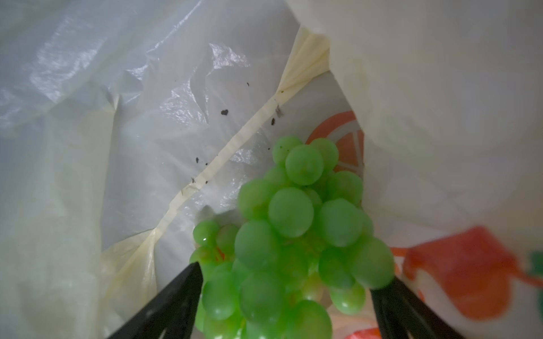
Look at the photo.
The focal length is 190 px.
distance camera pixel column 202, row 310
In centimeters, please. 9.8
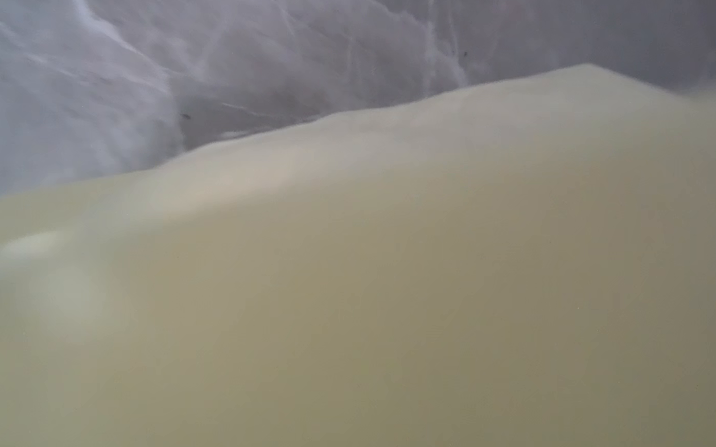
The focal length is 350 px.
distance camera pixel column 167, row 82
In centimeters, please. 12.8
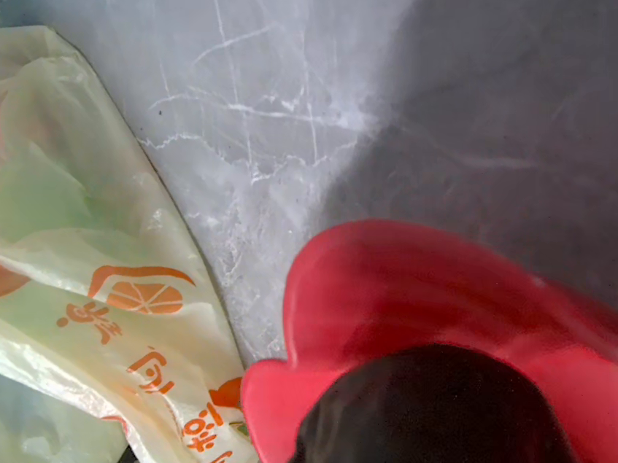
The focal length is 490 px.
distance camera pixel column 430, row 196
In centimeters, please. 13.4
